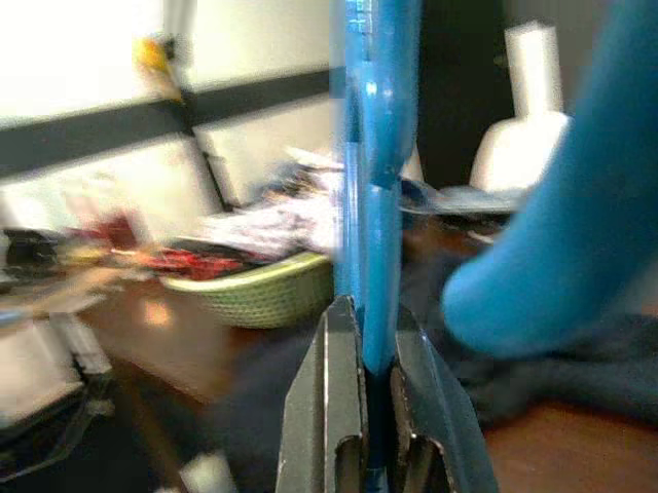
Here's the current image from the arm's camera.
In this photo, of pixel [377, 267] and pixel [610, 454], the one closer to the camera is pixel [377, 267].
Weighing pixel [316, 201] against pixel [376, 399] for camera distance, the nearer is pixel [376, 399].
The image puts pixel [257, 226] at a depth of 22 inches.
From the viewpoint of this photo, pixel [242, 308] is 20 inches away.
A string stretched from pixel [472, 453] to pixel [242, 308] would measure 18 inches.
Pixel [376, 399] and pixel [316, 201] sit about 20 inches from each other.
A string stretched from pixel [610, 454] to pixel [257, 226] would measure 17 inches.
